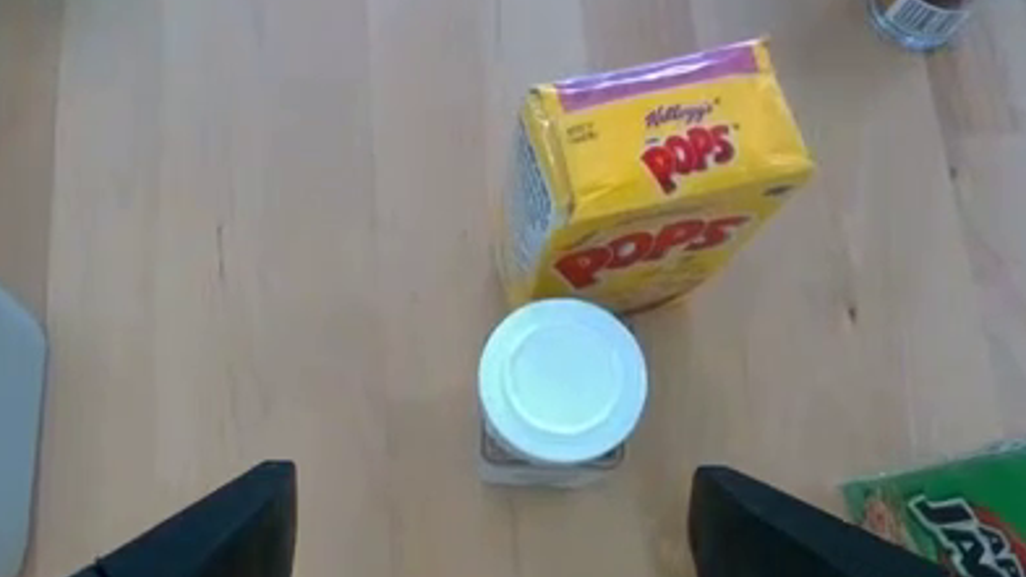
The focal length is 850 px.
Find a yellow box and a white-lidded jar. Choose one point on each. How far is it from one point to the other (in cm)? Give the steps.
Yellow box: at (661, 160), depth ≈ 21.8 cm
White-lidded jar: at (565, 369), depth ≈ 22.5 cm
Offset across the image ≈ 5.9 cm
Depth offset = 22.5 − 21.8 = 0.7 cm
Total distance = √(offset across the image² + depth offset²) = √(5.9² + 0.7²) = 5.9 cm
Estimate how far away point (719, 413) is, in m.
0.326
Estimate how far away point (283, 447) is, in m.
0.334
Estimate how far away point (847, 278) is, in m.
0.336
